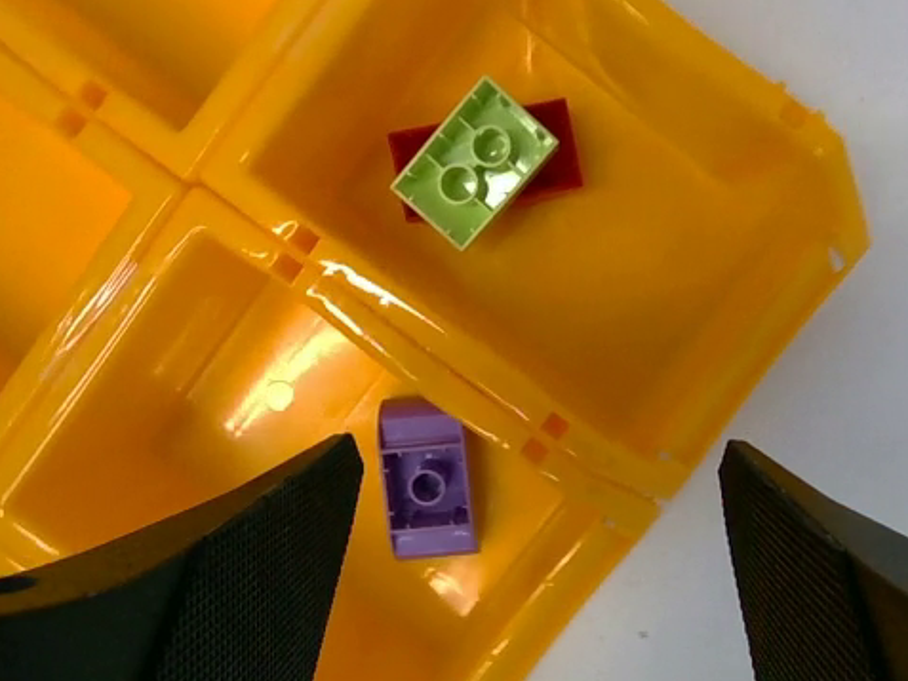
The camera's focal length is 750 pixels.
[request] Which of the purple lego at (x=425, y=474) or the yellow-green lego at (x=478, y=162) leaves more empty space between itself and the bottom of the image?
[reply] the yellow-green lego
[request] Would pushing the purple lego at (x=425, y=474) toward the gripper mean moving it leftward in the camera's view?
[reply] no
